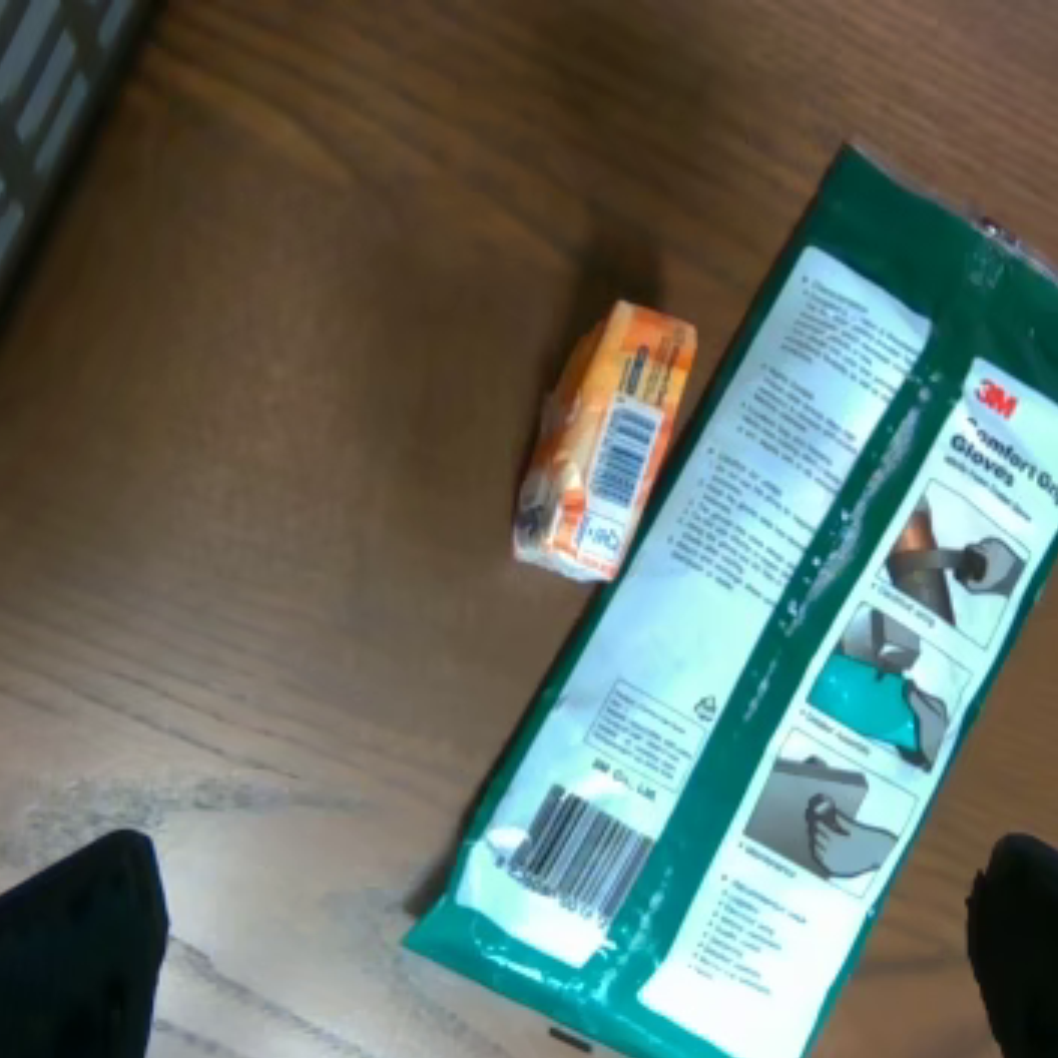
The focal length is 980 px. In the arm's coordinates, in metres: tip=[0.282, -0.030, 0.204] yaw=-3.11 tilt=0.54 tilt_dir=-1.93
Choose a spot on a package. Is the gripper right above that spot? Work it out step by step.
Package: at (749, 716)
Going straight down, the gripper lands at: (396, 676)
Error right in the image ≈ 0.111 m
Error up in the image ≈ -0.013 m
Image right, in the arm's axes = (cos(yaw), sin(yaw)) = (cos(-3.11), sin(-3.11)) = (-1.000, -0.032)
Image up, in the arm's axes = (-sin(yaw), cos(yaw)) = (0.032, -1.000)
Move = error right * image right + error up * image up = 0.111 * (-1.000, -0.032) + (-0.013) * (0.032, -1.000) = (-0.111, 0.009) m
Goal = tip + move = (0.282, -0.030) + (-0.111, 0.009) = (0.171, -0.021) m
Distance to move = sqrt((-0.111)^2 + 0.009^2) = 0.111 m
Lined up (within 0.02 m)? 0.111 >= 0.02, so no
